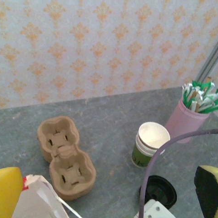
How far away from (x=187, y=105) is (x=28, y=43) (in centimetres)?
53.1

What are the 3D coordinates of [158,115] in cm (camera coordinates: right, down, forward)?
(20.8, 2.6, 76.1)

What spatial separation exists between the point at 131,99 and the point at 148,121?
0.437ft

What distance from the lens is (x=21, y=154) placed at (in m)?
0.54

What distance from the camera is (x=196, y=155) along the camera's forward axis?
64.1 cm

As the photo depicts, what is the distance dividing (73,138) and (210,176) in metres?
0.45

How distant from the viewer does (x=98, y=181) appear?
1.719 ft

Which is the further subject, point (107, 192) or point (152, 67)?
point (152, 67)

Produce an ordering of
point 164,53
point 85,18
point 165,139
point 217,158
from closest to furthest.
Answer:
point 165,139 < point 85,18 < point 217,158 < point 164,53

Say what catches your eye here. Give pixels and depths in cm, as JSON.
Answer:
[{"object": "lid", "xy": [158, 191], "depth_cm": 49.9}]

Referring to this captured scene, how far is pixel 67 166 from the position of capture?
478mm

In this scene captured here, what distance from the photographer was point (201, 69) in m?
0.89

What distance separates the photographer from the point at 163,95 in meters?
0.86

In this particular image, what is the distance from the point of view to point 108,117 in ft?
2.33

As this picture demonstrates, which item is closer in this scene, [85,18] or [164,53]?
[85,18]

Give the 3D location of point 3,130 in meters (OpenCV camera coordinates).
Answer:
(-0.360, 0.073, 0.593)

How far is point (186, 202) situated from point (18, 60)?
0.67 meters

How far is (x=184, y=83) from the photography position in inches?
36.67
